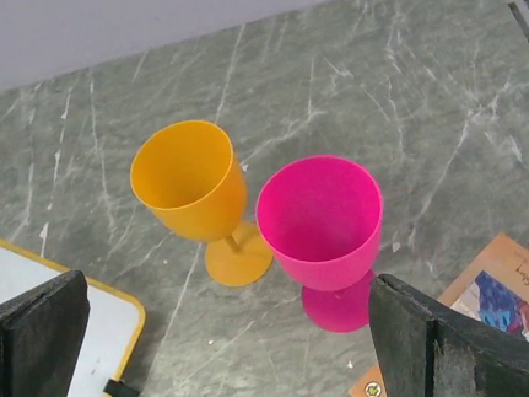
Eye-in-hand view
Prompt: Which image direction, right or left, takes a centred tool away from the orange plastic goblet @ column 185, row 172?
Response: Right.

Prompt: Of the pink plastic goblet @ column 319, row 208 or the orange plastic goblet @ column 185, row 172, which would a left-moving sweep hit last?
Response: The orange plastic goblet.

Prompt: If I put my fingers on the right side of the colourful printed booklet, from the camera's view, are they between the colourful printed booklet and the pink plastic goblet @ column 319, row 208?
Response: No.

